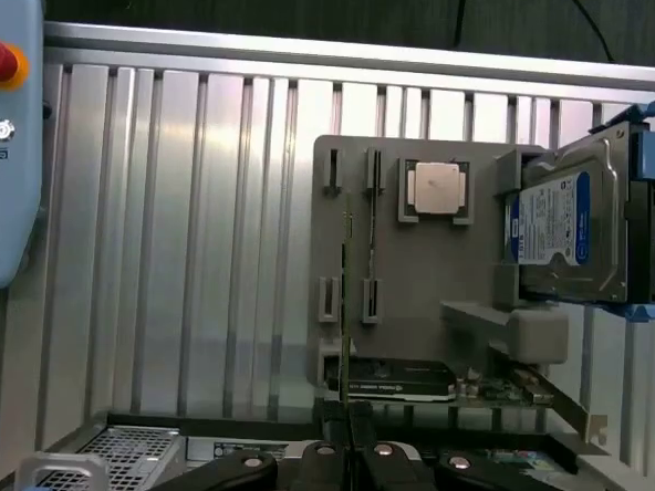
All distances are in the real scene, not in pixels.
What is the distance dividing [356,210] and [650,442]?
13.34 inches

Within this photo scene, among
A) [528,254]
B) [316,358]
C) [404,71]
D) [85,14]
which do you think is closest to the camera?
[528,254]

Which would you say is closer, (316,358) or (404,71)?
(316,358)

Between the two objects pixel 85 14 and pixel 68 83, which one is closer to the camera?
pixel 68 83

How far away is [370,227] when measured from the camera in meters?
0.377

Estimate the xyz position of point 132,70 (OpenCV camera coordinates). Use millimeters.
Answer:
(-172, -154, 381)

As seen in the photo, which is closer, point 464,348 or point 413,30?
point 464,348

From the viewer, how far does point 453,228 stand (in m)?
0.381

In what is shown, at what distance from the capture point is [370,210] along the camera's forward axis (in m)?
0.378

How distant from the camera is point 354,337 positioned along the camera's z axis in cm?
37.1

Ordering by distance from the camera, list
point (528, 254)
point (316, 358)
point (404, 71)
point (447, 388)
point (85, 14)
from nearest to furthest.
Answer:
point (447, 388)
point (528, 254)
point (316, 358)
point (404, 71)
point (85, 14)

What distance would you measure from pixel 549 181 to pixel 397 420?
9.11 inches

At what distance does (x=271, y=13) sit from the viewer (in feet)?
4.060

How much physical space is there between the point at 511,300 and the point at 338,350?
0.475ft

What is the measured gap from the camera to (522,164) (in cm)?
35.3

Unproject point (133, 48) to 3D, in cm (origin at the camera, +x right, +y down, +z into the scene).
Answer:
(-17.4, -17.7, 38.7)

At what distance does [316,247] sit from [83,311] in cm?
20.8

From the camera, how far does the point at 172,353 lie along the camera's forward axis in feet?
1.217

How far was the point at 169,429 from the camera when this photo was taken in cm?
36.2

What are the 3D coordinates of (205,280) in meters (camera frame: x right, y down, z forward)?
(-0.106, 0.030, 0.376)

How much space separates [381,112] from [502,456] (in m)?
0.310

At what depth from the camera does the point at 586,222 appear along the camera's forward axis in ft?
0.878

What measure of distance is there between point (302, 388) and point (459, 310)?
0.148 meters
